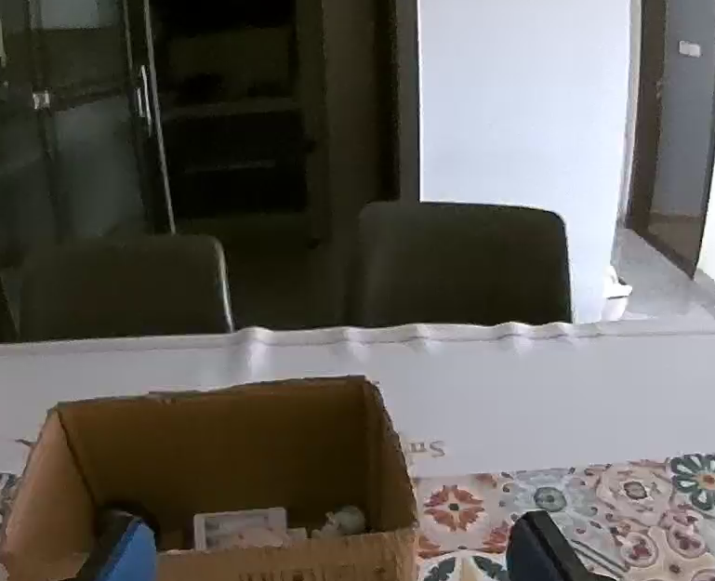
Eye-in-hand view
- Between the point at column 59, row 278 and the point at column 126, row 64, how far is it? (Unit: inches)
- 36.9 inches
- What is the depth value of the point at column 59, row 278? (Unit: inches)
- 32.2 inches
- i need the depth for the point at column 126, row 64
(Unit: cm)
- 147.6 centimeters
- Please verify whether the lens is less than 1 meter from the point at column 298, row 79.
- no
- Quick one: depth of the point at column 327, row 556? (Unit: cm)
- 26.0 centimeters
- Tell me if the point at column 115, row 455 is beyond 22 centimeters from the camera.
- yes
